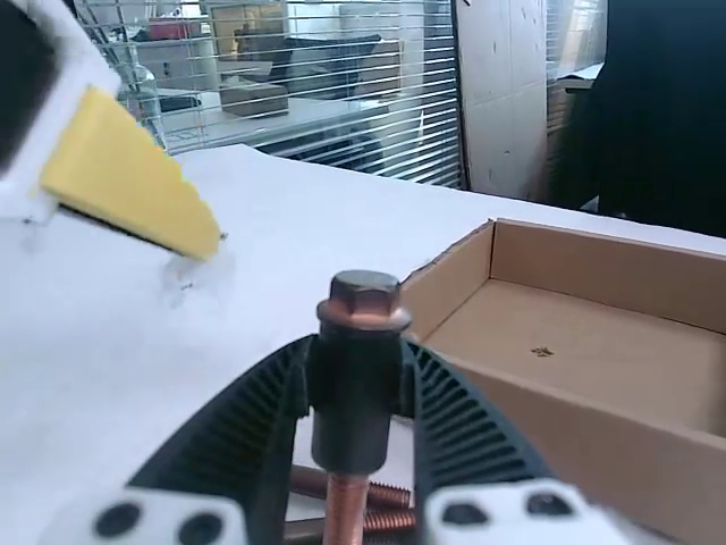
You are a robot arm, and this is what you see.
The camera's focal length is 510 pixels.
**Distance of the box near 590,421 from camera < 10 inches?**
Yes

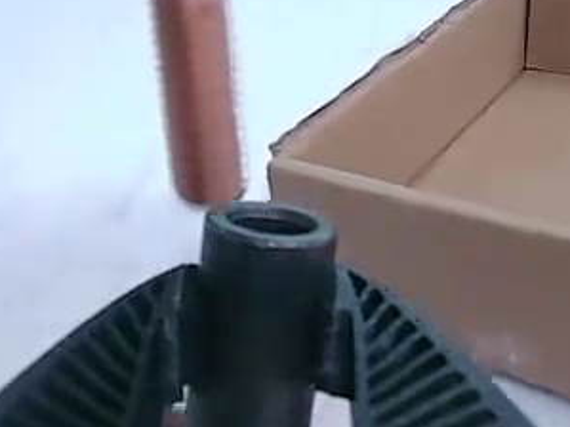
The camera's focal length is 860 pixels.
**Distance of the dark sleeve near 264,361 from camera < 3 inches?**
No

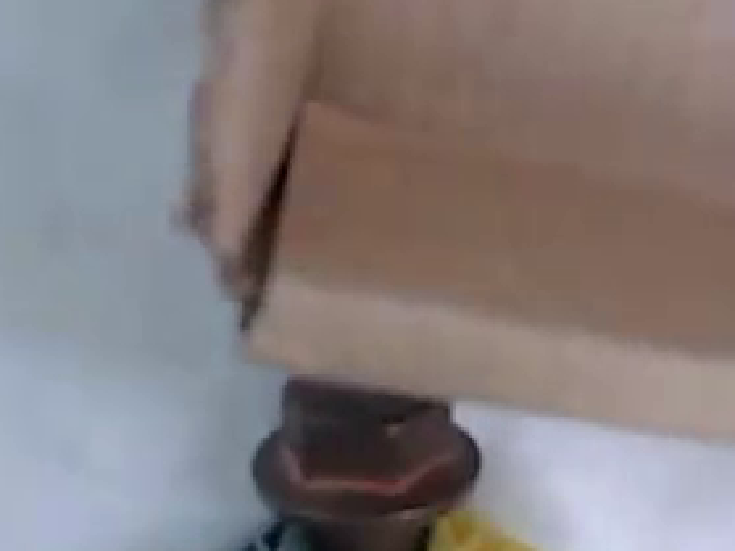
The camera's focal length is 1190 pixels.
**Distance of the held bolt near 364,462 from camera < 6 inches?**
Yes

